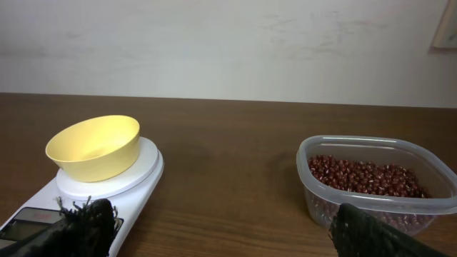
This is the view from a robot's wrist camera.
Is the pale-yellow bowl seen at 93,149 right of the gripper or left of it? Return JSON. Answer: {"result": "left"}
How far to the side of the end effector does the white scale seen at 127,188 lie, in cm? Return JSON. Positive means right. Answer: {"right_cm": -13.2}
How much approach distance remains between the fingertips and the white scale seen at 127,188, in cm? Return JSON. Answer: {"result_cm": 17.2}
